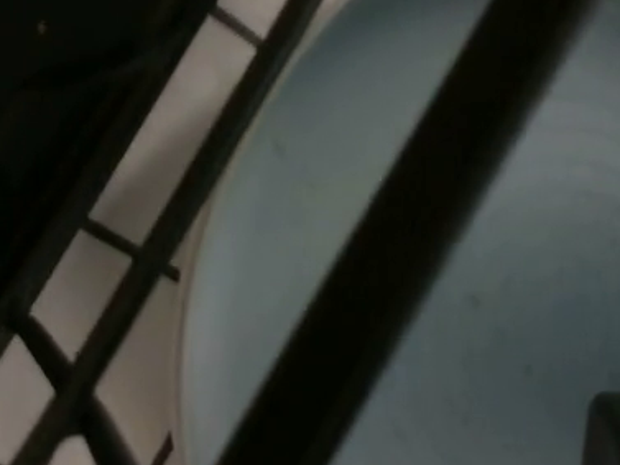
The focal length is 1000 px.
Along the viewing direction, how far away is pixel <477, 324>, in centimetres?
23.1cm.
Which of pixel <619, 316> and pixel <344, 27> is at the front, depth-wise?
It's pixel <344, 27>.
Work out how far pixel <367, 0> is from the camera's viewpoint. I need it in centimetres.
Somewhere near 19.9cm.
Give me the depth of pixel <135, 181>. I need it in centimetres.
Maybe 19.9cm.
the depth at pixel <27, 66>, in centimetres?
That's 18.7cm.
